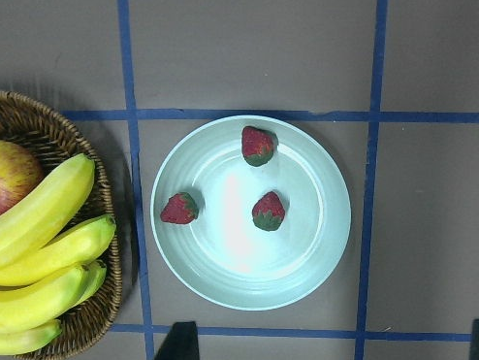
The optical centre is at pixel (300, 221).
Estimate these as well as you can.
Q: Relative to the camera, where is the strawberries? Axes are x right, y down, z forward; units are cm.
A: (-3.2, -1.0, 43.1)
